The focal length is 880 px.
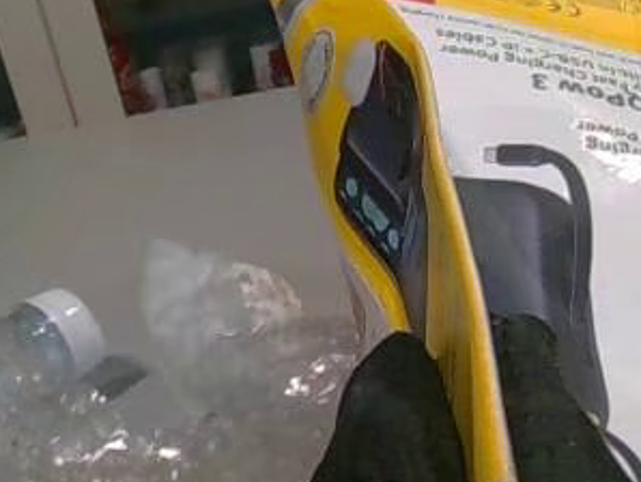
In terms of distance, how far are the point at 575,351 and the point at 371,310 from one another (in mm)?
31

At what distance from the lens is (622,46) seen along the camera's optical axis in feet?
0.601

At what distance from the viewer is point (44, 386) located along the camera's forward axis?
0.259 meters

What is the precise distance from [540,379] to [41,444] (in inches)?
6.66

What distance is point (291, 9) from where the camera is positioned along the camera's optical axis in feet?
0.526

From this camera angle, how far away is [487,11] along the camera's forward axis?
18.1 centimetres

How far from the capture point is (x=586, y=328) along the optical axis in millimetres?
130

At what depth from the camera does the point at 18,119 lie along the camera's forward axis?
3.944 ft

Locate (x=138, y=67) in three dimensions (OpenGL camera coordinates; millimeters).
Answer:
(-242, 230, -1210)

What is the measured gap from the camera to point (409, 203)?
4.54 inches

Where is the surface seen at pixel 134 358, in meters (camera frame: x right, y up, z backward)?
(-0.067, -0.042, -0.317)

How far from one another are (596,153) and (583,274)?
30 millimetres

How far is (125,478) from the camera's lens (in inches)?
6.95

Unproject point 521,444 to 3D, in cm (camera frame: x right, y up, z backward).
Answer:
(1.6, -1.6, -6.8)

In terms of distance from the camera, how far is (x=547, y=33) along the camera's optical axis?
0.593 feet

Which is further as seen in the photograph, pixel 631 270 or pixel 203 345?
pixel 203 345

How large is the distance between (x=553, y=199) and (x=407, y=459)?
0.295 ft

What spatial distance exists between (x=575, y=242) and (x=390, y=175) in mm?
39

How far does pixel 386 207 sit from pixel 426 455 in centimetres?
5.9
